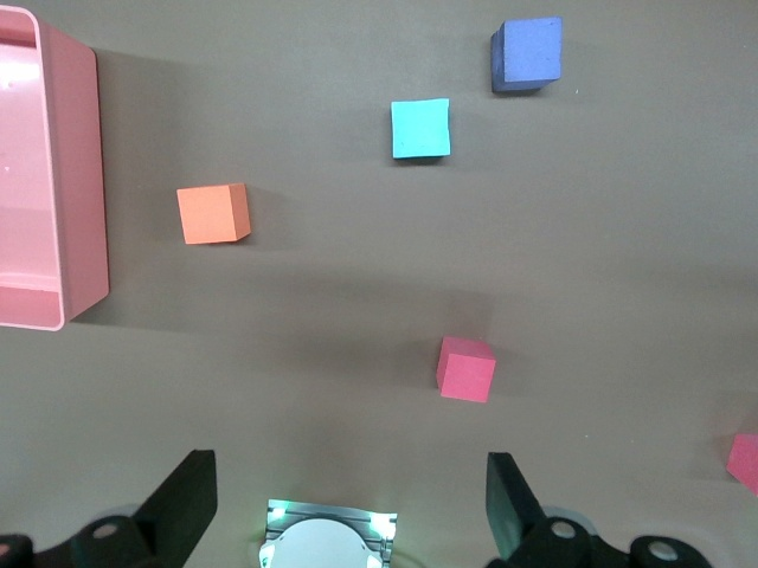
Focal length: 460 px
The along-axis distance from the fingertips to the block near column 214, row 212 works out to 14.1 inches.
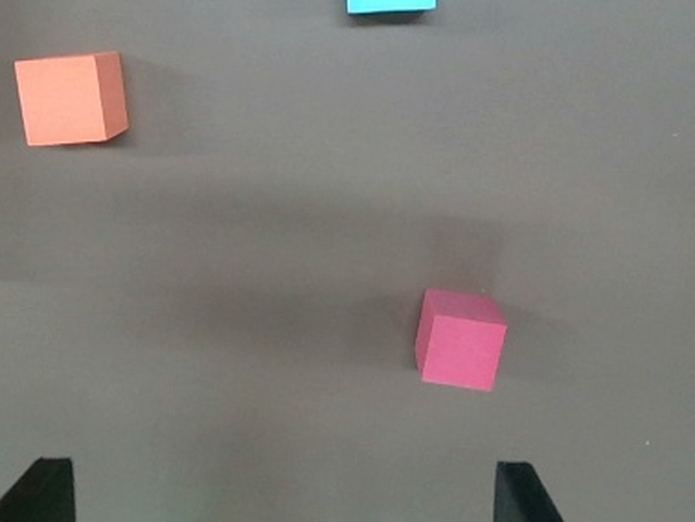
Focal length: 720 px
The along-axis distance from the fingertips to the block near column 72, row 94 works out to 14.2 inches.
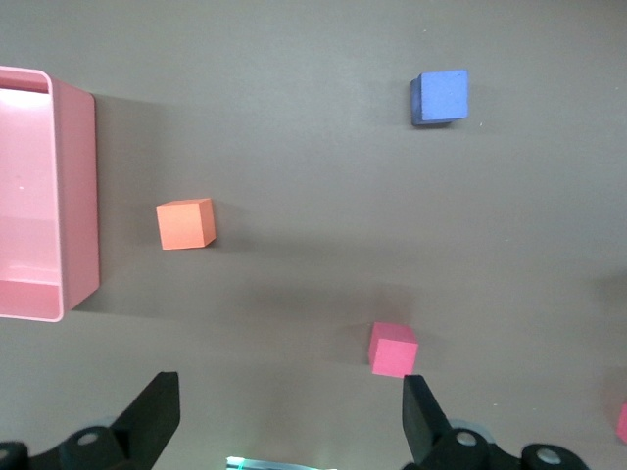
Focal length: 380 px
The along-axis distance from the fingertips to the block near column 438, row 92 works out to 13.2 inches.
